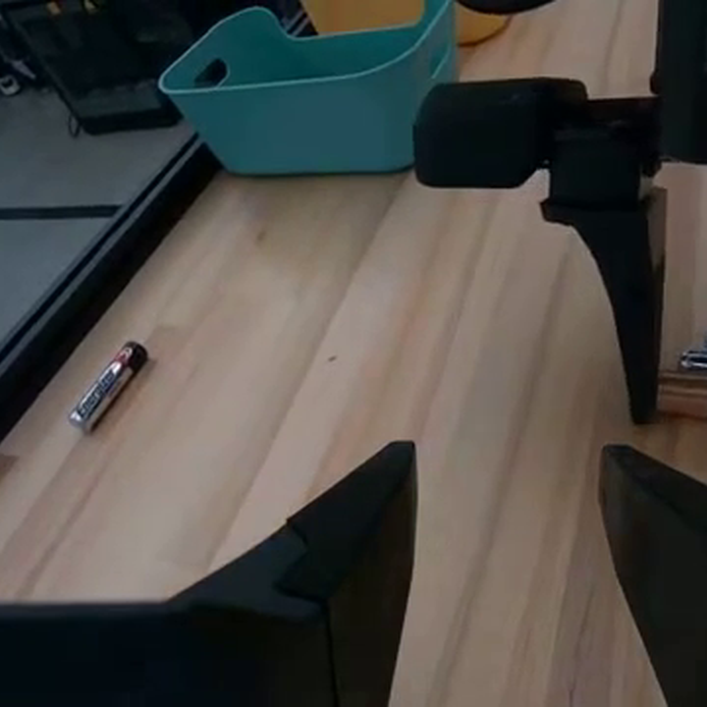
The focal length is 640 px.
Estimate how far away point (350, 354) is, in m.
0.259
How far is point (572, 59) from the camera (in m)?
0.375
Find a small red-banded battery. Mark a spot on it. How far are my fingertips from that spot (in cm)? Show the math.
Where the fingertips would meet: at (507, 471), depth ~ 11.0 cm
Small red-banded battery: at (126, 362), depth ~ 27.7 cm
Ahead = object depth - fingertip depth = 27.7 - 11.0 = 16.7 cm
Right of the fingertips ~ -15.1 cm
Down from the fingertips ~ -1.8 cm
Straight-line distance = sqrt(ahead**2 + right**2 + down**2) = sqrt(16.7**2 + (-15.1)**2 + (-1.8)**2) = 22.6 cm
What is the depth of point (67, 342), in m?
0.302
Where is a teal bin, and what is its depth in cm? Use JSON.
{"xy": [297, 105], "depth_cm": 31.2}
